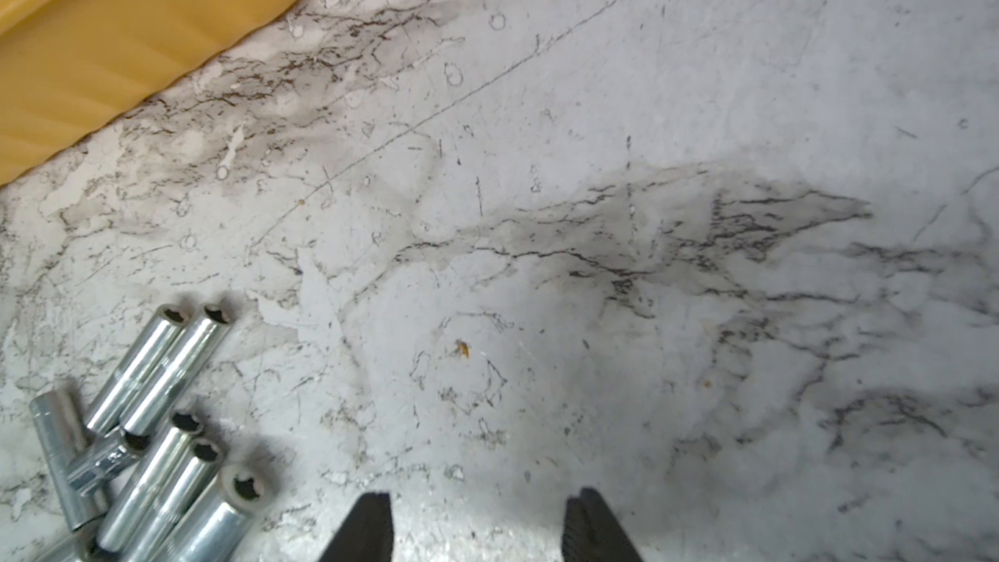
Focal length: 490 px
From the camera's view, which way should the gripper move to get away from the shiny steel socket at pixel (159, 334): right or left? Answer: Right.
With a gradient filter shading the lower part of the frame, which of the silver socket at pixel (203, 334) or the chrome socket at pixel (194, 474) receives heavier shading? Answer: The chrome socket.
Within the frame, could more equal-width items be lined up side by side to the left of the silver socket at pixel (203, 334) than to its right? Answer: No.
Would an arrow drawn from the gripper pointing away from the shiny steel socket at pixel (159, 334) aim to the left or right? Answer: Right.
